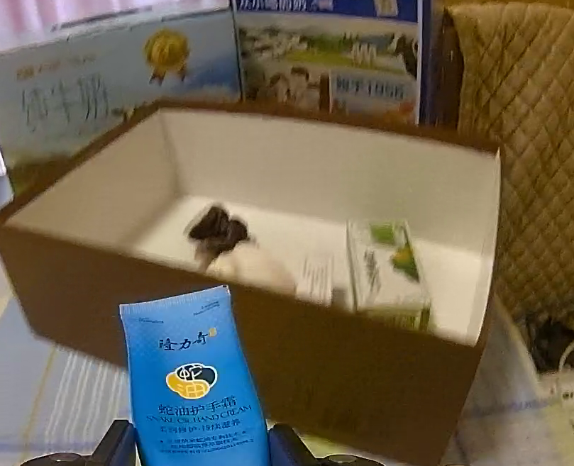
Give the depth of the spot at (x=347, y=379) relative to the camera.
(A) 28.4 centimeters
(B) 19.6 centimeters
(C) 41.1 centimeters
A
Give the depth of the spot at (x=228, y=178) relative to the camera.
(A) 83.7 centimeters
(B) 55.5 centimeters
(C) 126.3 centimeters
B
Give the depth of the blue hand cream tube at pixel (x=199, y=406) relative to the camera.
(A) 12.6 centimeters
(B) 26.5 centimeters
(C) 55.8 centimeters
A
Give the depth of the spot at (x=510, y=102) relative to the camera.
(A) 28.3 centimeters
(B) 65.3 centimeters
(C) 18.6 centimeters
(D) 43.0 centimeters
B
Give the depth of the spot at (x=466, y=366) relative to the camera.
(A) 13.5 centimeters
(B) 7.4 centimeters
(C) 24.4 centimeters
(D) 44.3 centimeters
C
